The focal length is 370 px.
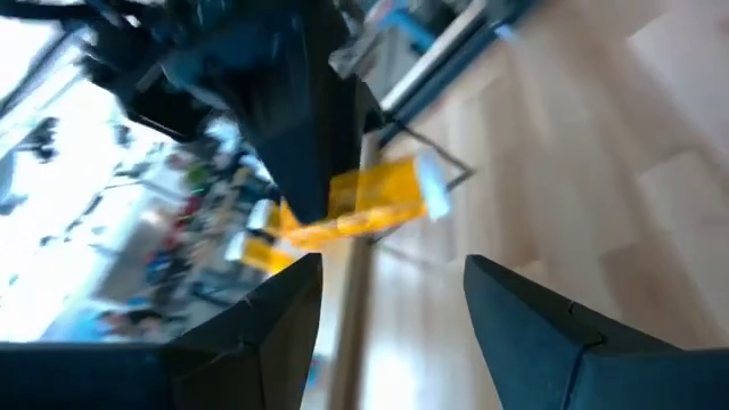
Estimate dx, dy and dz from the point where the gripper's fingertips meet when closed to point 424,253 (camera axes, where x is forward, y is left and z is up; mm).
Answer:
(349, -61, -37)

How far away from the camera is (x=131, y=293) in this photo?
11.150 feet

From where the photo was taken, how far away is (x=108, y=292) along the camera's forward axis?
336.0cm

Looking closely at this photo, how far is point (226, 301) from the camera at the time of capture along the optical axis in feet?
11.77

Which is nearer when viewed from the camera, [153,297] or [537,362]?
[537,362]

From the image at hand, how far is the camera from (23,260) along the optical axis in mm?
3236

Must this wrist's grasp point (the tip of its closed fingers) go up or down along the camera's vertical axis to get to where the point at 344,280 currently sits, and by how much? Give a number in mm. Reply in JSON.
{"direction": "down", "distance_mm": 33}

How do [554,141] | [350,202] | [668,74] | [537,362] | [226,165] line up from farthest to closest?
[226,165] > [554,141] > [668,74] > [350,202] > [537,362]

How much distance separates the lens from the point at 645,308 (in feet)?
0.75

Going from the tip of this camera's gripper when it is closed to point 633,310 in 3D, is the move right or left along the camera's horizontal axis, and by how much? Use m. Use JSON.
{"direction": "right", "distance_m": 0.161}

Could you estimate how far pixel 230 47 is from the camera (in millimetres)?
137

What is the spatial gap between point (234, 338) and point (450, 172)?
17.99 inches

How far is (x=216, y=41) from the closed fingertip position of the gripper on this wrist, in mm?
108

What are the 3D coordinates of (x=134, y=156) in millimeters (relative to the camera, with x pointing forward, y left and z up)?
(3586, 2271, 505)

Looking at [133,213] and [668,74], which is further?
[133,213]

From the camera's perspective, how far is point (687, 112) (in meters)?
0.26

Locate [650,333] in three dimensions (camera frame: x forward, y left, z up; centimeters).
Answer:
(22.1, -17.2, -7.6)

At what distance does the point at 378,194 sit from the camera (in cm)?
13.0

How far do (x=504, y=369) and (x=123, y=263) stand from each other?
13.453 ft

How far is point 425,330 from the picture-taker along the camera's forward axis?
393mm

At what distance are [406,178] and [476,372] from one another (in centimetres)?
25.4

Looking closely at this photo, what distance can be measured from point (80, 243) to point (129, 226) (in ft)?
1.42

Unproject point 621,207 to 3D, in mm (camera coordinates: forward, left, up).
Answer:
(272, -189, 0)

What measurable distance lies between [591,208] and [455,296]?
0.505 feet

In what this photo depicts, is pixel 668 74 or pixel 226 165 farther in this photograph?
pixel 226 165

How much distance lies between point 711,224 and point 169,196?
405.3 cm

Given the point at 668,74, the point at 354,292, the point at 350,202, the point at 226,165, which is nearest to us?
the point at 350,202
